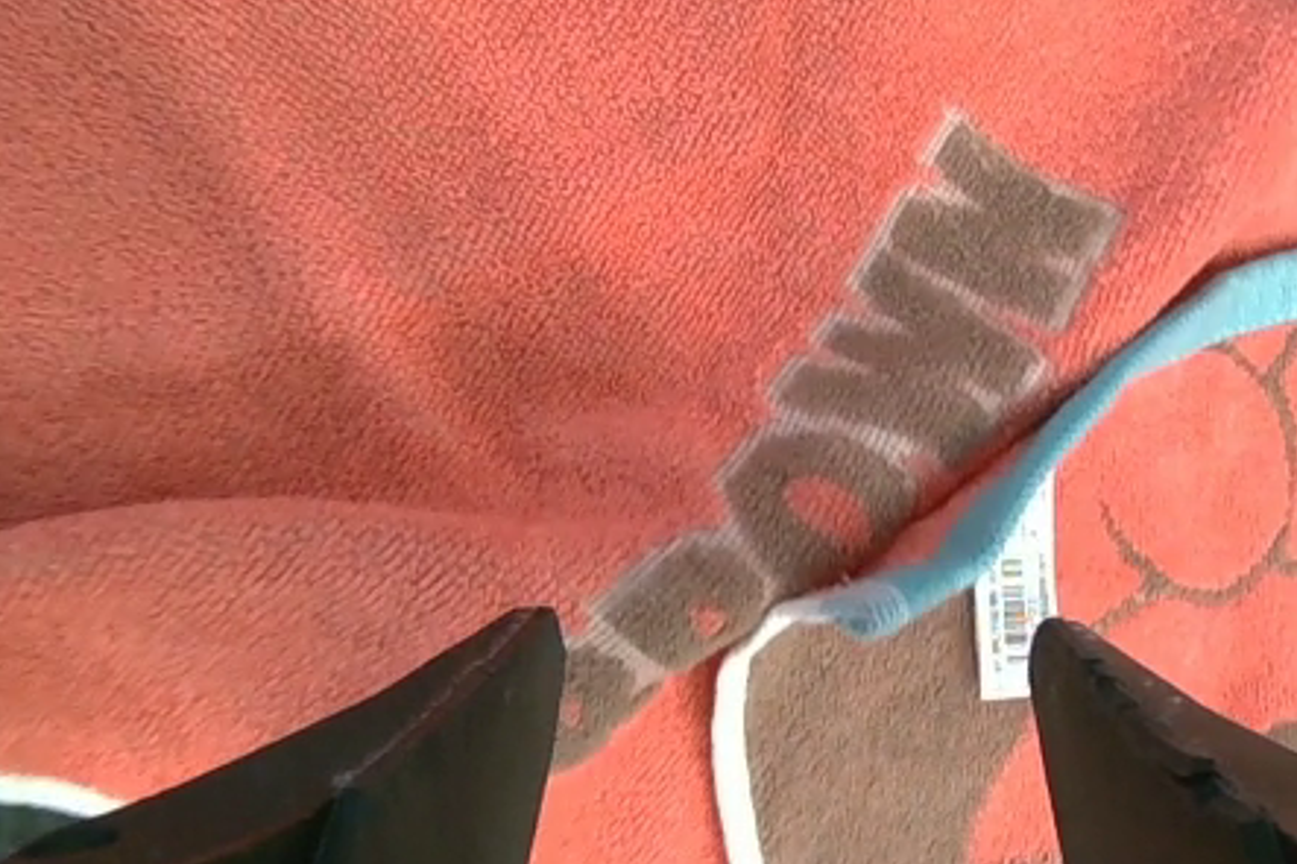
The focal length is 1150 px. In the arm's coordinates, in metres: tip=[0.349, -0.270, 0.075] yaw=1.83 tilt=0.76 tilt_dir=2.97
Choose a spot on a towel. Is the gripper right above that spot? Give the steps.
Towel: at (431, 215)
Where the gripper would land: (717, 589)
Gap right in the image ≈ -0.039 m
Gap up in the image ≈ 0.057 m
Image right, in the arm's axes = (cos(yaw), sin(yaw)) = (cos(1.83), sin(1.83)) = (-0.256, 0.967)
Image up, in the arm's axes = (-sin(yaw), cos(yaw)) = (-0.967, -0.256)
Move = gap right × image right + gap up × image up = -0.039 × (-0.256, 0.967) + 0.057 × (-0.967, -0.256) = (-0.045, -0.052) m
Goal = tip + move = (0.349, -0.270) + (-0.045, -0.052) = (0.304, -0.322) m
Length of the move = √((-0.045)² + (-0.052)²) = 0.069 m
Lined up (within 0.02 m)? 0.069 ≥ 0.02, so no
